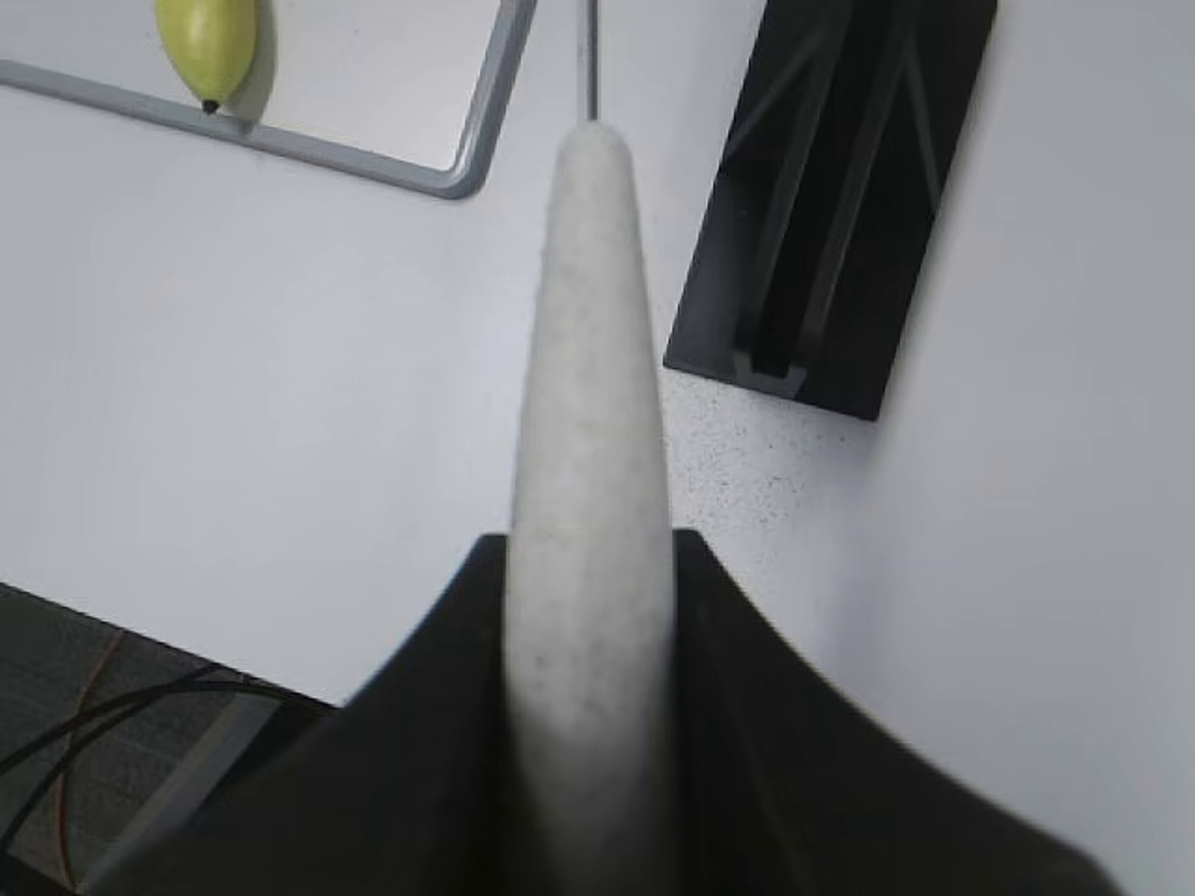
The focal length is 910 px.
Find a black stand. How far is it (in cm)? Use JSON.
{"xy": [856, 88], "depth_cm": 21.1}
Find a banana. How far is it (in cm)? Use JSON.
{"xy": [210, 36], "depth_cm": 34.4}
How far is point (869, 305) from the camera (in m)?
0.324
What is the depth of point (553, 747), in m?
0.084
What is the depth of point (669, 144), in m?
0.346
